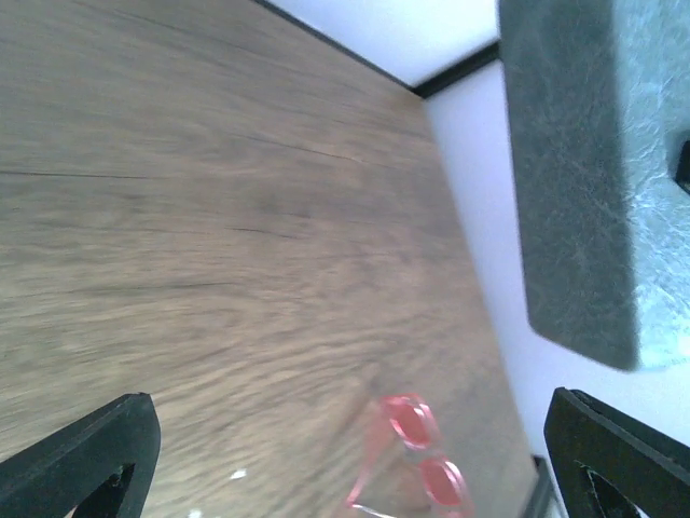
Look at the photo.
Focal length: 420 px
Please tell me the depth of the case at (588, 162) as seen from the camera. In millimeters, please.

142mm

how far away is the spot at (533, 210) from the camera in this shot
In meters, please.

0.18m

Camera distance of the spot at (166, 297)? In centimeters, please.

28cm

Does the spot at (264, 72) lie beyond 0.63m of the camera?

no

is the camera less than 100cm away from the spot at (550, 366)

yes

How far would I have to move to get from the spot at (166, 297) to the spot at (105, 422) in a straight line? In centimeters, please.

21cm

